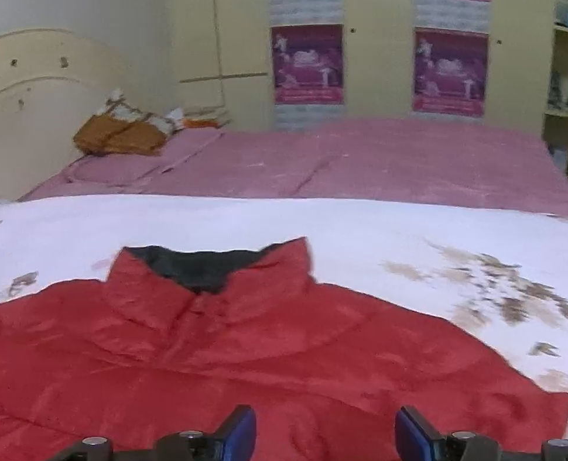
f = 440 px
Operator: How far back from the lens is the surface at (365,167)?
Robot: approx. 4.4 feet
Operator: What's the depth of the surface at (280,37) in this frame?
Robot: approx. 7.2 feet
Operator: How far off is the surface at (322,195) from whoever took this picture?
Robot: approx. 3.8 feet
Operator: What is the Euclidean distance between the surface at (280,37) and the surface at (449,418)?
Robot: approx. 7.5 feet
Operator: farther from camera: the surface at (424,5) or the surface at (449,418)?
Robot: the surface at (424,5)
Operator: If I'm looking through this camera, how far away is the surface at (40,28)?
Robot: approx. 4.4 feet
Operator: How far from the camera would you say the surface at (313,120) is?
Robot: approx. 7.7 feet
